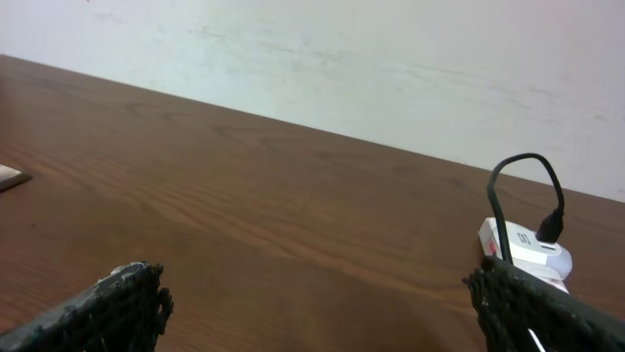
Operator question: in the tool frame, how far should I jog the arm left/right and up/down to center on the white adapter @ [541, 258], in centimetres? The sideways and vertical offset from the gripper's axis to the white adapter @ [541, 258] is 22.6 cm right and 13.1 cm down.
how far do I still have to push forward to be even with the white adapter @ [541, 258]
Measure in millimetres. About 175 mm.
